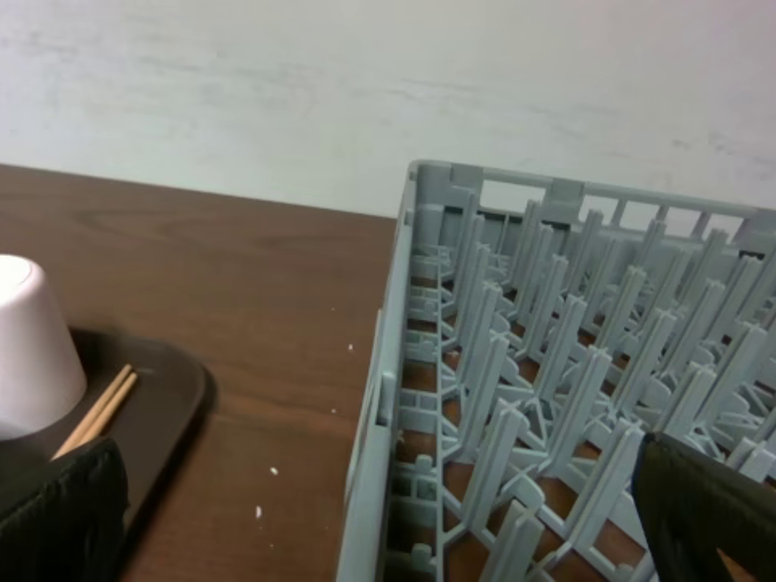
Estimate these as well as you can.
Query: Scanning the gripper left-to-right across the camera view, does it line up with the white cup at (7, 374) after or before crossing where it is now?
Result: Before.
Query: Swinging the camera left or right would put the white cup farther from the centre of view. Which is it?
Result: Right.
